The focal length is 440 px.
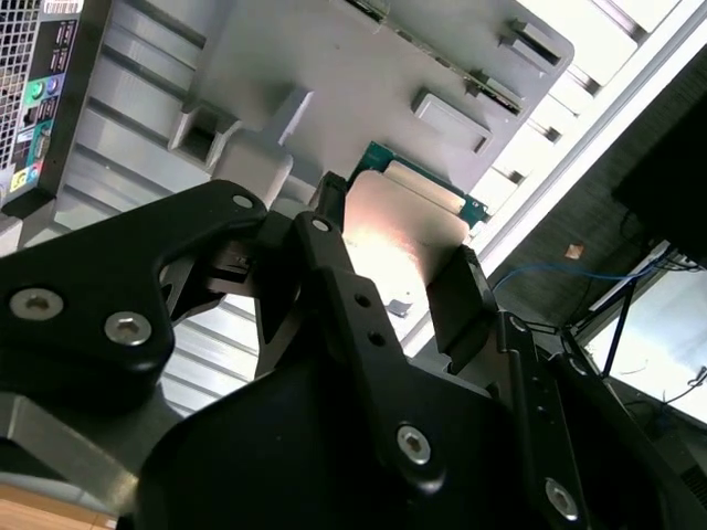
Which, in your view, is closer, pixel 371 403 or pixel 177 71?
pixel 371 403

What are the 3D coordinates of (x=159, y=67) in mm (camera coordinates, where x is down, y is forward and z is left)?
(-137, 303, 135)

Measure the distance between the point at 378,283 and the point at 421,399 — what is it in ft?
0.279

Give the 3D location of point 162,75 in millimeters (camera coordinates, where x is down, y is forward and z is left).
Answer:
(-132, 306, 134)

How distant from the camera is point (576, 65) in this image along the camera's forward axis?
299 millimetres

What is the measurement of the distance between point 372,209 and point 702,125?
1301 millimetres

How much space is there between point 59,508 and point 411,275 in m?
0.974

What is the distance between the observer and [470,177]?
1.099 feet

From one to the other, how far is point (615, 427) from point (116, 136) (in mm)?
357

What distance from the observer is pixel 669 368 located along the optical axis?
1415mm

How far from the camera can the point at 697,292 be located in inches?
48.90

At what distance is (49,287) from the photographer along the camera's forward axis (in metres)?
0.065

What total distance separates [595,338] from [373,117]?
1.295 m

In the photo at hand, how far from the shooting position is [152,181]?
34.7 cm

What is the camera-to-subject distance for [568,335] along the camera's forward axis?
1.302 meters

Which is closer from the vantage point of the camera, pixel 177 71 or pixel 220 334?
pixel 177 71

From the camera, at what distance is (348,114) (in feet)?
1.023

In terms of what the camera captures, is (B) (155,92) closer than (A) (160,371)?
No

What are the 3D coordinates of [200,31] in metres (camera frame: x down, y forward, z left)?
(-0.155, 0.290, 0.102)

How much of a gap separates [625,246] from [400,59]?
129.1cm

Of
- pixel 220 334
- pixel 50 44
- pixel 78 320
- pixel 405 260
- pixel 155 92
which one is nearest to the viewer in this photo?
pixel 78 320

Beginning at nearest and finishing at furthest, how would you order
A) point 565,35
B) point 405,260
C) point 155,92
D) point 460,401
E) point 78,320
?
point 78,320, point 460,401, point 405,260, point 565,35, point 155,92

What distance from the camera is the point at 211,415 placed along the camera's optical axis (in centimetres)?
6.2
